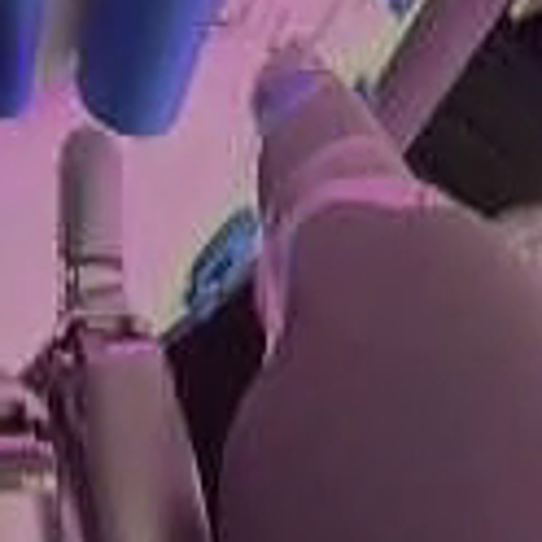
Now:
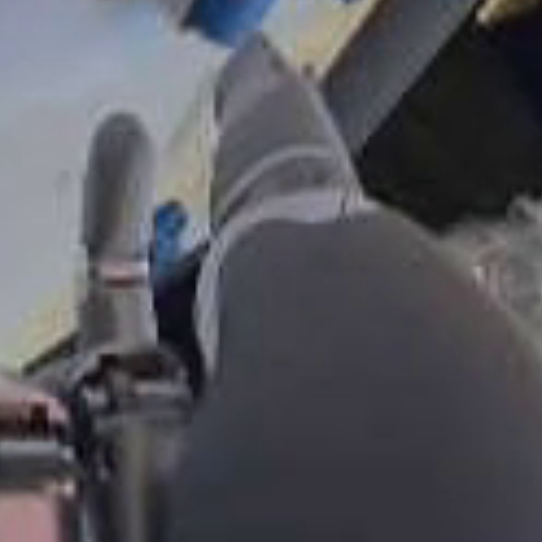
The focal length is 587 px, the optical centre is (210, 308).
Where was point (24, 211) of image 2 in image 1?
[134, 219]
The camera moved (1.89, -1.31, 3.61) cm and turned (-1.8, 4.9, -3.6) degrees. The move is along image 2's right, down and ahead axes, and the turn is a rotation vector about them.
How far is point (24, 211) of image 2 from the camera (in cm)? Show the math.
Same point in image 1: (134, 219)
Lens distortion: too large to triangulate
Depth ≈ 22.1 cm
